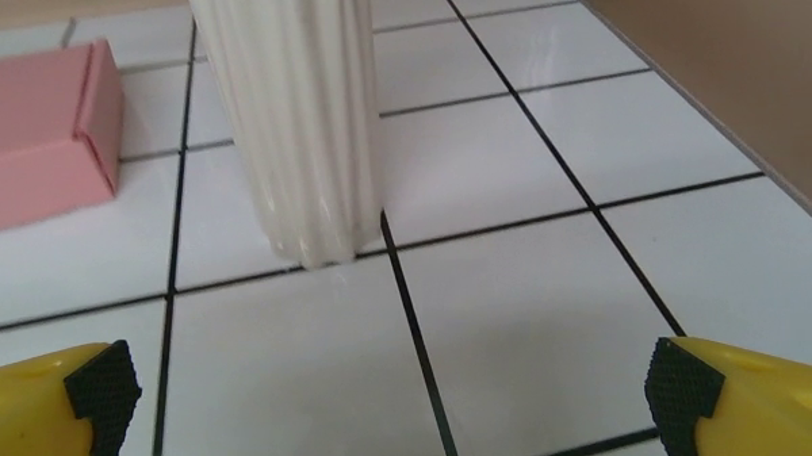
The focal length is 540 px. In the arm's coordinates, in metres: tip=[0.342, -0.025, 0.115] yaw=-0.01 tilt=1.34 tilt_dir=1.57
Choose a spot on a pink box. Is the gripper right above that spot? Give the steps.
Pink box: pixel (19, 141)
Where the gripper would land: below the image
Error right in the image ~ -0.177 m
Error up in the image ~ 0.154 m
Image right, in the arm's axes = (cos(yaw), sin(yaw)) = (cos(-0.01), sin(-0.01)) = (1.000, -0.010)
Image up, in the arm's axes = (-sin(yaw), cos(yaw)) = (0.010, 1.000)
Move = error right * image right + error up * image up = -0.177 * (1.000, -0.010) + 0.154 * (0.010, 1.000) = (-0.175, 0.156) m
Goal = tip + move = (0.342, -0.025) + (-0.175, 0.156) = (0.167, 0.131) m
Length of the move = sqrt((-0.175)**2 + 0.156**2) = 0.234 m
Lined up (within 0.02 m)? 0.234 >= 0.02, so no
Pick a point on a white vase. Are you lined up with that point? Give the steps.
White vase: pixel (284, 60)
Where the gripper would land: below the image
Error right in the image ~ -0.030 m
Error up in the image ~ 0.102 m
Image right, in the arm's axes = (cos(yaw), sin(yaw)) = (cos(-0.01), sin(-0.01)) = (1.000, -0.010)
Image up, in the arm's axes = (-sin(yaw), cos(yaw)) = (0.010, 1.000)
Move = error right * image right + error up * image up = -0.030 * (1.000, -0.010) + 0.102 * (0.010, 1.000) = (-0.029, 0.102) m
Goal = tip + move = (0.342, -0.025) + (-0.029, 0.102) = (0.313, 0.077) m
Length of the move = sqrt((-0.029)**2 + 0.102**2) = 0.106 m
Lined up (within 0.02 m)? 0.106 >= 0.02, so no
